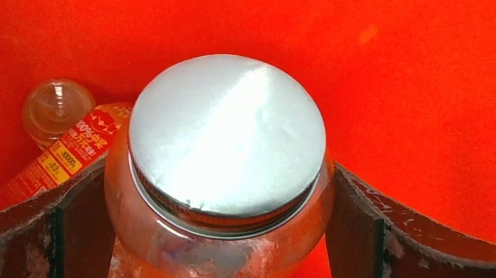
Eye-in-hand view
Compute the distance between the fingertips and the bottle near (220,193). Tell me briefly.
The fingertips are 0.06 m from the bottle near (220,193).

